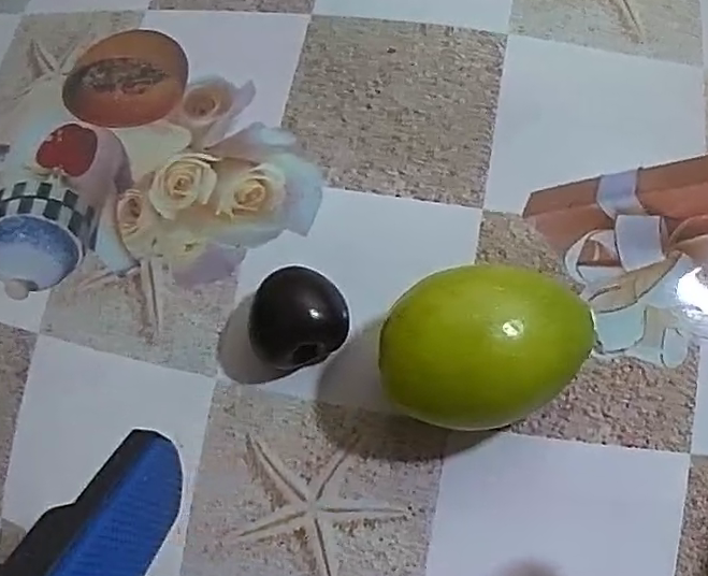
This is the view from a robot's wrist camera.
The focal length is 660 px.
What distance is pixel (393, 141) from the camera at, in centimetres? 19.7 centimetres
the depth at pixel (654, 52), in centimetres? 19.0 centimetres
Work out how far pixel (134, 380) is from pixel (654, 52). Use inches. 7.7 inches
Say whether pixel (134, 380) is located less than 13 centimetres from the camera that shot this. no
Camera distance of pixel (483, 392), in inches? 5.7 inches
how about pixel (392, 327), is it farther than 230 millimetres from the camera no
